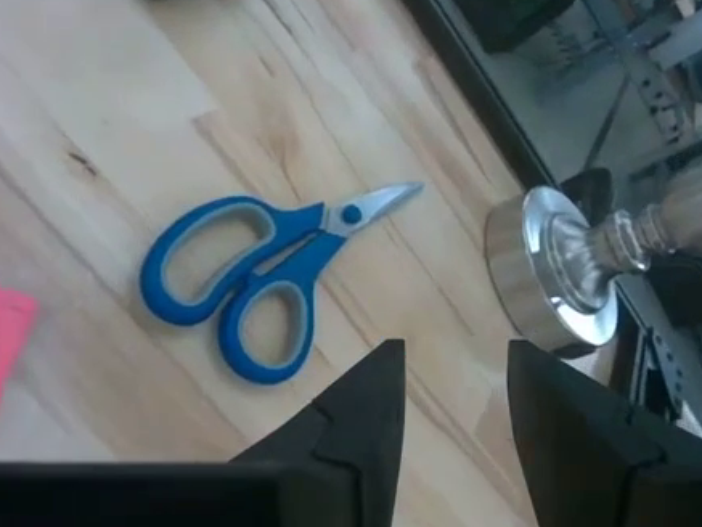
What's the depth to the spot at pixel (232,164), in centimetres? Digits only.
24.6
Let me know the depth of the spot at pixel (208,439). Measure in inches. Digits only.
7.6
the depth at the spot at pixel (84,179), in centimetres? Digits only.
20.0
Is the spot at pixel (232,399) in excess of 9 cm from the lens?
Yes.
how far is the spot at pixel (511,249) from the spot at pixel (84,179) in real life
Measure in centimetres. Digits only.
25.2
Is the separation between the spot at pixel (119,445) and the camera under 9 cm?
No.
